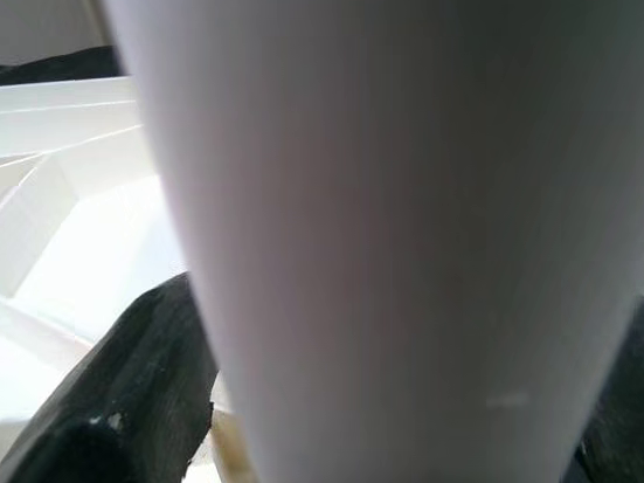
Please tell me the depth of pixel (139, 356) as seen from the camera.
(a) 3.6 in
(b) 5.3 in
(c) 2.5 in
(c) 2.5 in
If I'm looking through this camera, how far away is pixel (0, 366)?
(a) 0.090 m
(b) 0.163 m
(b) 0.163 m
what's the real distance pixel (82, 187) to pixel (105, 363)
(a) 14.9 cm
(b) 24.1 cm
(b) 24.1 cm
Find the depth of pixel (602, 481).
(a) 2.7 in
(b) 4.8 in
(a) 2.7 in
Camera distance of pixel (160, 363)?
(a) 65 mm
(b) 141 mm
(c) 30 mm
(a) 65 mm
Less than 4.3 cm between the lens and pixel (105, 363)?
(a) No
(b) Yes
(a) No
